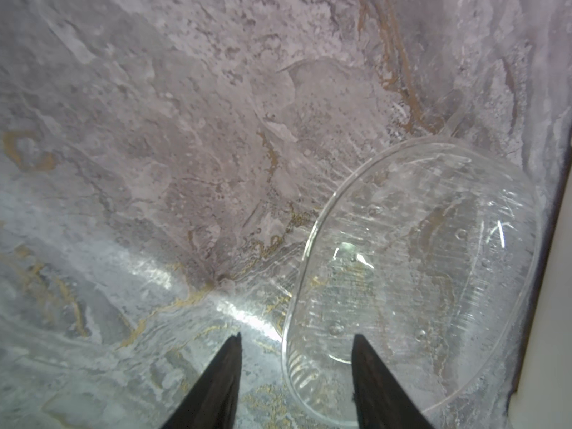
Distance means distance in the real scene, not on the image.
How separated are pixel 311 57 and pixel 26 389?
0.172 meters

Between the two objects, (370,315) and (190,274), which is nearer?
(190,274)

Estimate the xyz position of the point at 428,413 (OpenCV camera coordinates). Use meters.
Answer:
(0.108, 0.141, 0.180)

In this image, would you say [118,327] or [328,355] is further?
[328,355]

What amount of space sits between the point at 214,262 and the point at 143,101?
6.5 centimetres

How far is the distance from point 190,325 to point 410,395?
0.161 m

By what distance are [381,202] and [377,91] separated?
50 mm

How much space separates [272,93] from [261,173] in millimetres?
30

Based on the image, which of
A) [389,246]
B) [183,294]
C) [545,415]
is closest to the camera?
[183,294]

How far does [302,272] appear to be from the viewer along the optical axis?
121mm

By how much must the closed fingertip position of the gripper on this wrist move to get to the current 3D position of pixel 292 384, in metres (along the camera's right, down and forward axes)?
(0.001, 0.042, 0.045)

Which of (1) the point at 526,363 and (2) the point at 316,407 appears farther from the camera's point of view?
(1) the point at 526,363

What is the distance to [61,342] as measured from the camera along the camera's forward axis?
0.103 metres

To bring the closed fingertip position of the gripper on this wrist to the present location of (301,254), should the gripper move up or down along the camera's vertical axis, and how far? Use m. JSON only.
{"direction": "up", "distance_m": 0.031}

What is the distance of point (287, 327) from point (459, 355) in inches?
5.49

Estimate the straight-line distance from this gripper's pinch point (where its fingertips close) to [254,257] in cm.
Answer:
4.0

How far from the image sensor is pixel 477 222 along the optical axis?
0.466 ft

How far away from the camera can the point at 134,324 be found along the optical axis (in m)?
0.108

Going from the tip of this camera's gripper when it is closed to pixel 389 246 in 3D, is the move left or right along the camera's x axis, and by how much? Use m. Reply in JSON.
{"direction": "right", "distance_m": 0.054}

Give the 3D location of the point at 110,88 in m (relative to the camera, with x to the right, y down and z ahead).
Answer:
(-0.060, -0.040, 0.085)

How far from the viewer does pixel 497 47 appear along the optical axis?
11.5 cm

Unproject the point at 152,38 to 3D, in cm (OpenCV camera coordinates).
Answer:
(-4.5, -5.6, 8.3)

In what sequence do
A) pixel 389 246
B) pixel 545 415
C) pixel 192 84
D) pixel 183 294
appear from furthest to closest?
pixel 545 415 > pixel 389 246 > pixel 183 294 > pixel 192 84

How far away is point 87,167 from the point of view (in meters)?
0.089

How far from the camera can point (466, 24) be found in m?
0.108

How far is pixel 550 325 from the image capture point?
0.538 ft

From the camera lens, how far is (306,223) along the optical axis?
4.52 inches
